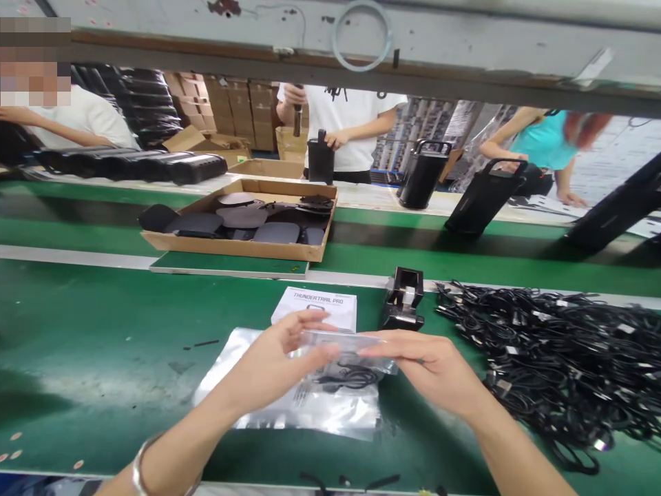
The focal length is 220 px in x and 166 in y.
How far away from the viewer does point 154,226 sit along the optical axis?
0.47 metres

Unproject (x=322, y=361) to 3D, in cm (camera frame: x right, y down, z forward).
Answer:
(-0.7, 12.6, 18.2)

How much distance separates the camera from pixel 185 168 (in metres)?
0.81

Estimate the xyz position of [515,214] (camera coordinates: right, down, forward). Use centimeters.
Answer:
(75.1, -18.3, 81.9)

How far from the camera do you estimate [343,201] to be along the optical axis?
0.81 m

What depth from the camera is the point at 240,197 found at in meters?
0.67

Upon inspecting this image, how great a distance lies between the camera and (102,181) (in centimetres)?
84.1

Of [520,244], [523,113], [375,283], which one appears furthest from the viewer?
[523,113]

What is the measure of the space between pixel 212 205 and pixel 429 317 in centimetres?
61.6

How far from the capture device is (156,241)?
44.0 centimetres

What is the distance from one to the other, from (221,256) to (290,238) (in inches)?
5.80

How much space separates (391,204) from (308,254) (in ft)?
1.76

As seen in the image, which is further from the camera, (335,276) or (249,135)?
(249,135)

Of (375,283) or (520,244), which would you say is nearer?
(375,283)

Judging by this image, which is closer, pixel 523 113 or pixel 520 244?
pixel 520 244

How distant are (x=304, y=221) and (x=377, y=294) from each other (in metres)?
0.26

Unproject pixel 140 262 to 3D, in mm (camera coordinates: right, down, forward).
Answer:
(-388, 39, 473)

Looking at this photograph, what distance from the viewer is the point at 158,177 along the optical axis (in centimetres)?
85.5

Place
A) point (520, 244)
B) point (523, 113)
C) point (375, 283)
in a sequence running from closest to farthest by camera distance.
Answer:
point (375, 283), point (520, 244), point (523, 113)

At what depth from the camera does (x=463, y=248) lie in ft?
2.36

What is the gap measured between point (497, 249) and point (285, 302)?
0.75m

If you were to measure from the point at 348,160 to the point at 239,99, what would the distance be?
3974mm

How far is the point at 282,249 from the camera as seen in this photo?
16.52 inches
